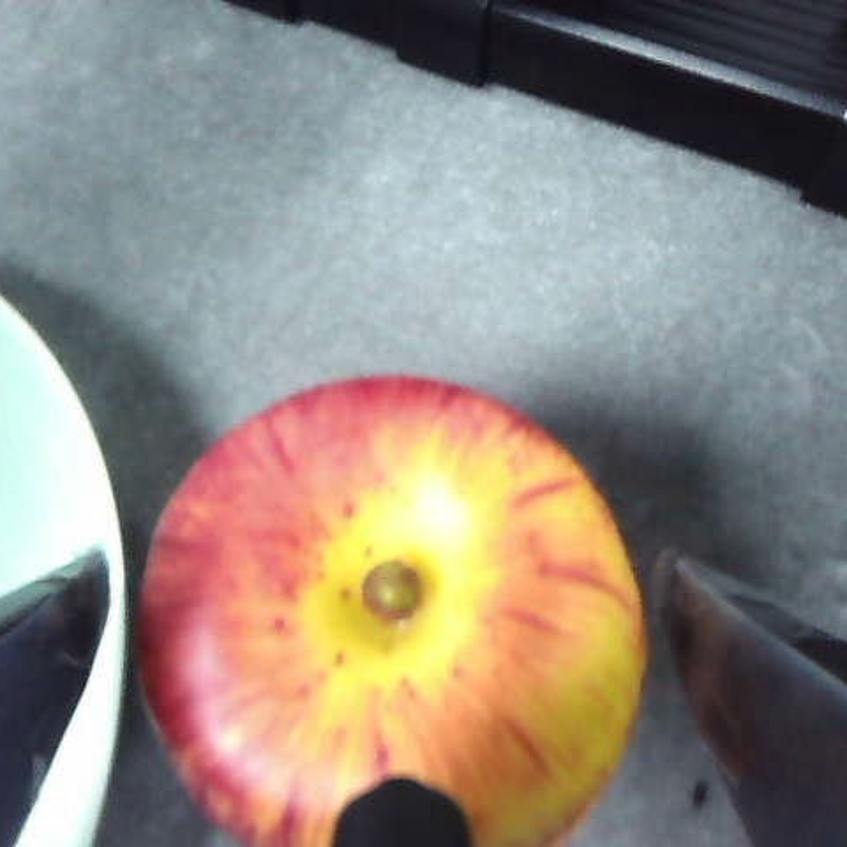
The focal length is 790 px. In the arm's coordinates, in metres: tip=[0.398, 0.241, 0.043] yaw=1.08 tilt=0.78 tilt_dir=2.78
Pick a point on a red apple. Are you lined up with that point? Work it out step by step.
Red apple: at (516, 528)
Where the gripper would land if lowered vertically: (387, 574)
Error right in the picture ≈ 0.021 m
Error up in the picture ≈ -0.003 m
Picture right, in the arm's axes = (cos(yaw), sin(yaw)) = (cos(1.08), sin(1.08)) = (0.471, 0.882)
Picture up, in the arm's axes = (-sin(yaw), cos(yaw)) = (-0.882, 0.471)
Move = error right · picture right + error up · picture up = 0.021 · (0.471, 0.882) + (-0.003) · (-0.882, 0.471) = (0.013, 0.017) m
Goal = tip + move = (0.398, 0.241) + (0.013, 0.017) = (0.411, 0.258) m
Distance to move = √(0.013² + 0.017²) = 0.021 m
Lined up (within 0.02 m)? 0.021 ≥ 0.02, so no
